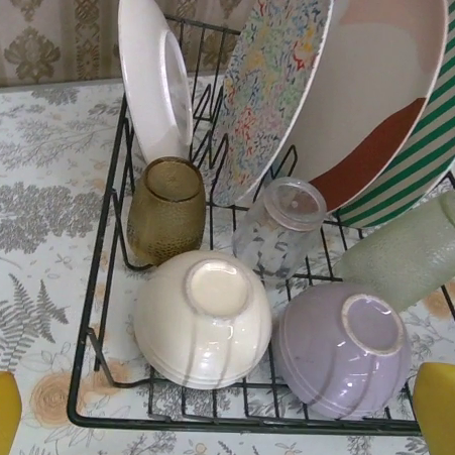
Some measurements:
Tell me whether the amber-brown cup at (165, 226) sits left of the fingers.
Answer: yes
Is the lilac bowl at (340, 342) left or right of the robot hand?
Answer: right
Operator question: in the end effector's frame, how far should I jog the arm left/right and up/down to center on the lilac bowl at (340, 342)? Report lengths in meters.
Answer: 0.095 m to the right, 0.118 m down
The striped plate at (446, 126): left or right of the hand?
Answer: right
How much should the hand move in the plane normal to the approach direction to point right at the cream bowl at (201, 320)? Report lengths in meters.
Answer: 0.006 m to the left, 0.096 m down
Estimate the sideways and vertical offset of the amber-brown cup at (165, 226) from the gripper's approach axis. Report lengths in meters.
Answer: 0.035 m to the left, 0.054 m down
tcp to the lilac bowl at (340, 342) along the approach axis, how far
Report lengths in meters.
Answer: 0.155 m
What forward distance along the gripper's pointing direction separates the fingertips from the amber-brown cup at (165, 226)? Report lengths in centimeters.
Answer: 22.0 cm
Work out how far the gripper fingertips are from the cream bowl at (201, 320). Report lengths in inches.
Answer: 7.1 in
